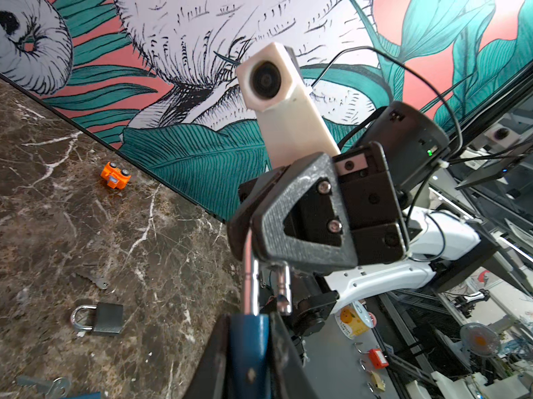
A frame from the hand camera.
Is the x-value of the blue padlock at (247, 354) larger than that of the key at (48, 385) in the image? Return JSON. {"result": "yes"}
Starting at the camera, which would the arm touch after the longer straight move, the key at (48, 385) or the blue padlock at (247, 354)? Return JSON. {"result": "the key"}
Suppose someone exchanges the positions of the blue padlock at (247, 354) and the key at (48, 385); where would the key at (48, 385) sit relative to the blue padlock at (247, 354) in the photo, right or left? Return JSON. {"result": "right"}
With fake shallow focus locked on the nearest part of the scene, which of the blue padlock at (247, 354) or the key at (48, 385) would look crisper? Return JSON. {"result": "the blue padlock"}
